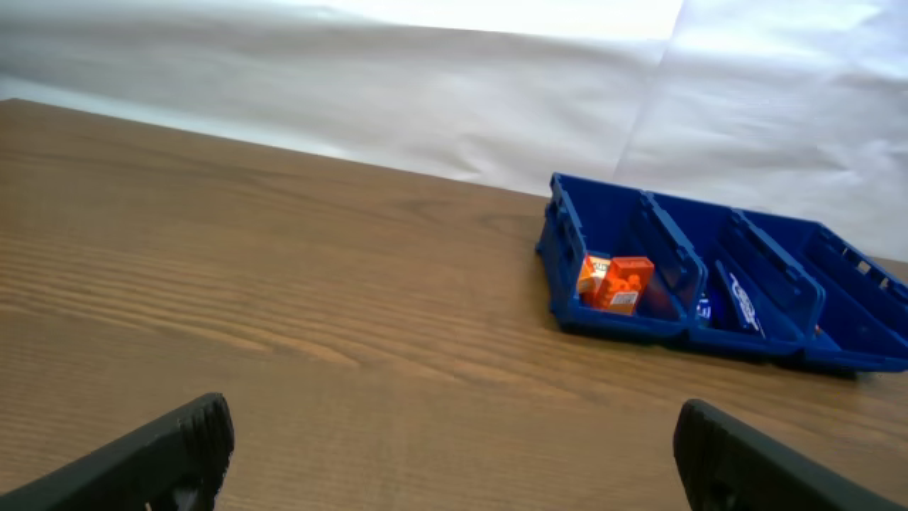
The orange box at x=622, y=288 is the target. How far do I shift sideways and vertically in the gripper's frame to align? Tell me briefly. Move the gripper 5.1 in right and 4.7 in down.
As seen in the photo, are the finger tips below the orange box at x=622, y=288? Yes.
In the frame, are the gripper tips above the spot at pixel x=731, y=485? Yes.
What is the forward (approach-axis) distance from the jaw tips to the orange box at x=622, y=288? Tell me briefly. About 10.5 in along the axis.
